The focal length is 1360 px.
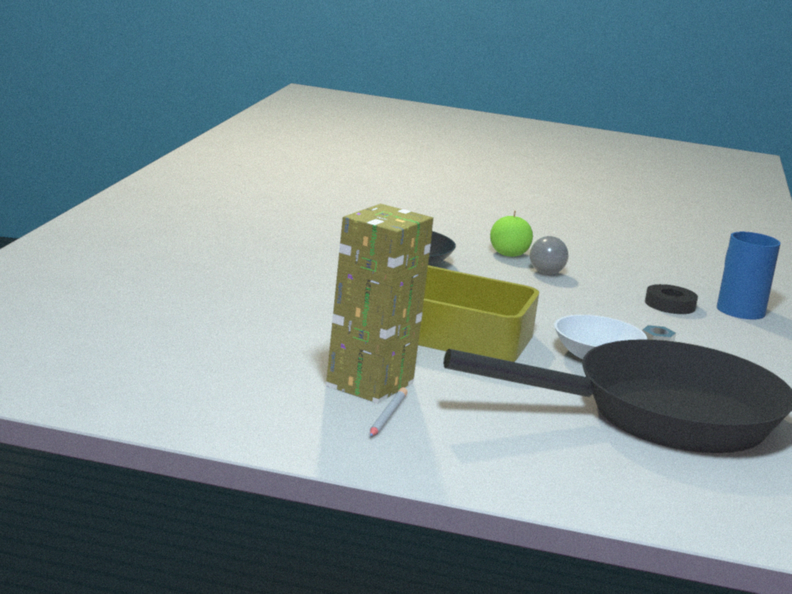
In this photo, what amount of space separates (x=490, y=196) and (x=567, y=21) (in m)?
1.717

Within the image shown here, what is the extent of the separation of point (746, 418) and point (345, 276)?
1.604ft

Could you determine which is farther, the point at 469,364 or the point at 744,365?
the point at 744,365

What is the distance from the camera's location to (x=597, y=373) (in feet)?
5.177

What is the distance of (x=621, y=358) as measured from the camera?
1.619m

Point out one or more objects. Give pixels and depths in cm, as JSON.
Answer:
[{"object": "box", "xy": [378, 301], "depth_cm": 145.1}]

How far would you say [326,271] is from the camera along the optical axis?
1894 millimetres

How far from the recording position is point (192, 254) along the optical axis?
6.227 feet

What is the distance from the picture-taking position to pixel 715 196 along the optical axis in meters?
2.556

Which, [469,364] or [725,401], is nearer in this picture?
[469,364]

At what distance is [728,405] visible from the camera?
157.8 cm

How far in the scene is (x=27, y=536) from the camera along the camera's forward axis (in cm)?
252.1

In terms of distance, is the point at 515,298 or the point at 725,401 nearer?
the point at 725,401

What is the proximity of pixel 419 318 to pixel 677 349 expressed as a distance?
33.8cm

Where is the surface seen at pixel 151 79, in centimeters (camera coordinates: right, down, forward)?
(-71.7, -63.9, 398.5)

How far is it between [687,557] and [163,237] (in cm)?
98.9

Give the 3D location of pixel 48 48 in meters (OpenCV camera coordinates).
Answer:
(-1.012, -0.724, 3.951)

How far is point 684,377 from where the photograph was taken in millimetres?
1632
